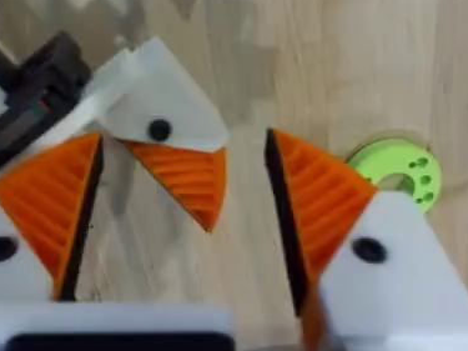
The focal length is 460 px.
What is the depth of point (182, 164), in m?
0.22
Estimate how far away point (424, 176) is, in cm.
41.3
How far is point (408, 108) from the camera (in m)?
0.40
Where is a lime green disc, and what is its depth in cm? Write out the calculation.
Position in the image: (391, 158)
Edges: (365, 147), (440, 189)
Span in pixels = sqrt((440 - 365)^2 + (189 - 147)^2) = 86 px
Physical span: about 8.1 cm
Distance from the camera = focal length * physical span / span in pixels = 460 * 8.1 / 86 = 43.3 cm
